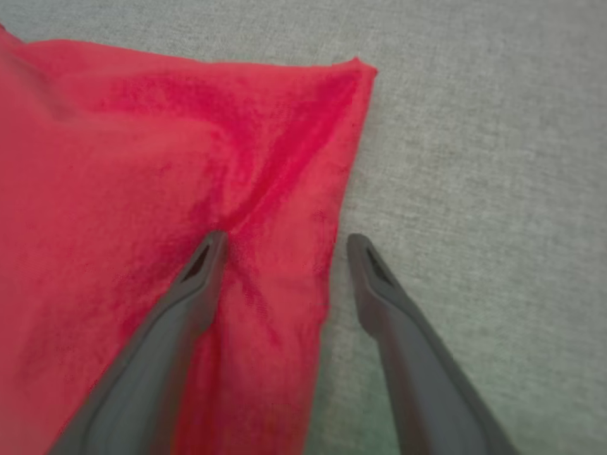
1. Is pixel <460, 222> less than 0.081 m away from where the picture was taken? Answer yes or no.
no
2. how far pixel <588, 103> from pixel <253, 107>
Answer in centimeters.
12.3 cm
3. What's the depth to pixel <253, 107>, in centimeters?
10.7 cm
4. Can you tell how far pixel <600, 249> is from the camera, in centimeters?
9.7 cm
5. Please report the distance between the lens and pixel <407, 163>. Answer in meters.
0.110 m
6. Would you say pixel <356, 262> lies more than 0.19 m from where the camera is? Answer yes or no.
no
